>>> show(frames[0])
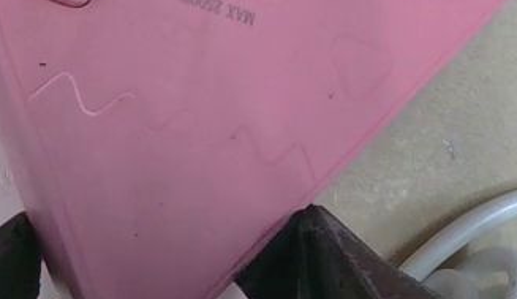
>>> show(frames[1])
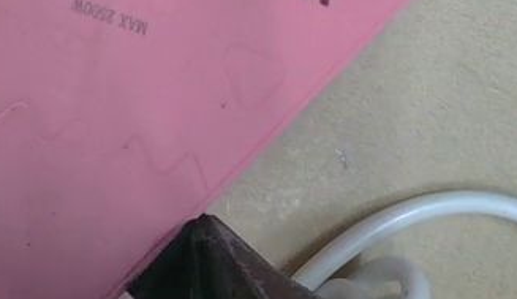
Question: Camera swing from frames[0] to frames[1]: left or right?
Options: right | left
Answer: right

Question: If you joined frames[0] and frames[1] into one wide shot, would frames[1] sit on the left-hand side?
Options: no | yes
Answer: no

